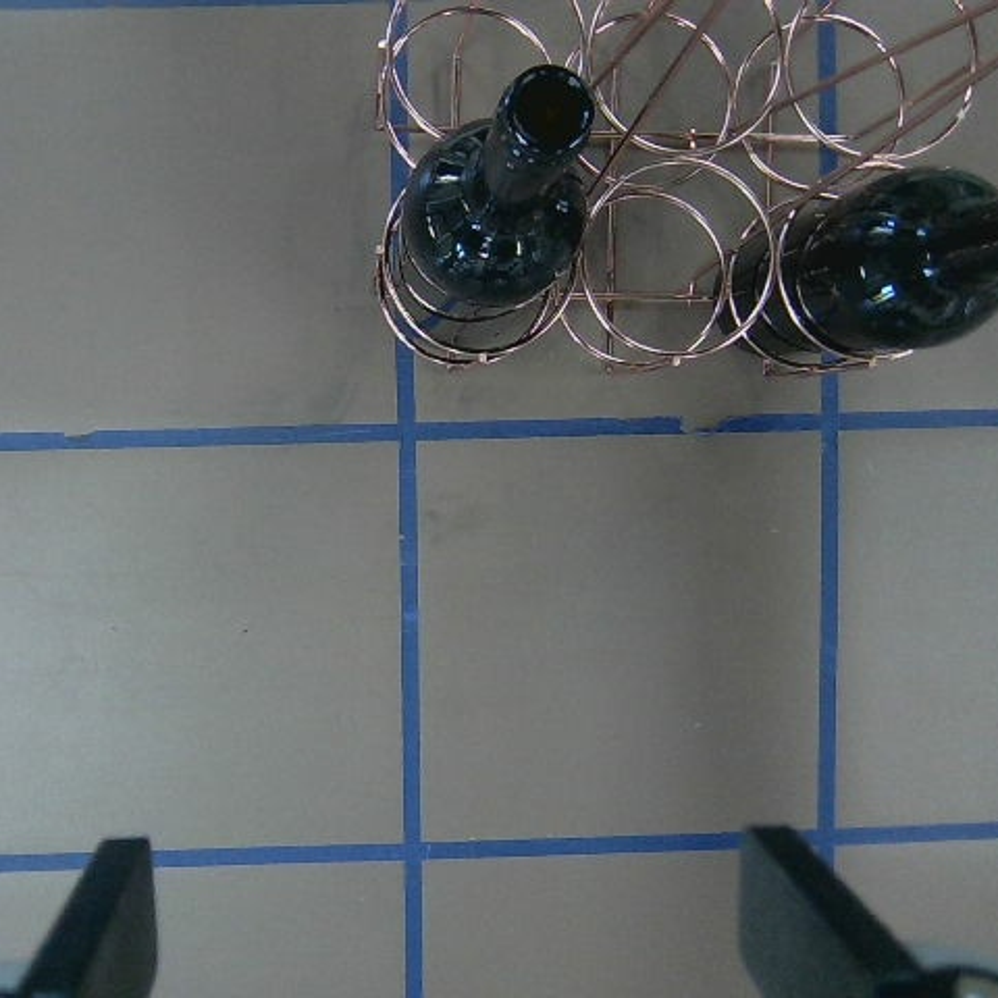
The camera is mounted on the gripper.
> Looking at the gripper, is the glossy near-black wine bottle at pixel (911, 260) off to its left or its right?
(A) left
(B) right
(B) right
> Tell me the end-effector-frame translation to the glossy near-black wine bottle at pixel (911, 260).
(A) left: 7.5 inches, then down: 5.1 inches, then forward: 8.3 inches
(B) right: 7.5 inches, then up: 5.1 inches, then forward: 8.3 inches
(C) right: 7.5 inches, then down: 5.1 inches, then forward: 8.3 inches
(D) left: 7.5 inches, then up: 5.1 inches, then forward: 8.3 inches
(B) right: 7.5 inches, then up: 5.1 inches, then forward: 8.3 inches
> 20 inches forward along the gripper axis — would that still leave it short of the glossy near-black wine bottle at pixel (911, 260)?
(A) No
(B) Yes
(A) No
